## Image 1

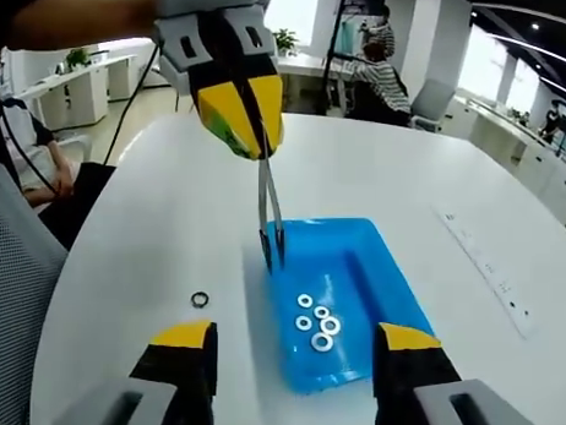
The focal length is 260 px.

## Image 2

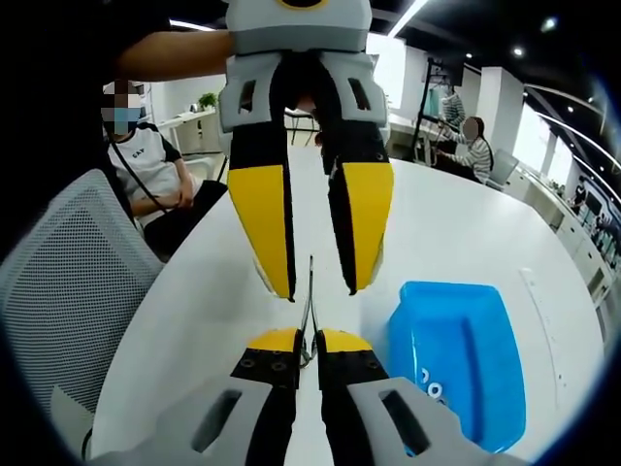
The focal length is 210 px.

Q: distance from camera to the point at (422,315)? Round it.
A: Looks like 17 cm.
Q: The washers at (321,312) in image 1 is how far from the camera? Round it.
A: The camera is 24 cm from the washers at (321,312) in image 1.
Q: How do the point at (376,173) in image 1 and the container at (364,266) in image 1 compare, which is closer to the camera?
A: That's the container at (364,266) in image 1.
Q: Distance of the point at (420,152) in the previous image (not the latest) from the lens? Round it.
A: It's about 64 cm away.
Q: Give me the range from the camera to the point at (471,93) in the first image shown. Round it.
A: Looks like 361 cm.
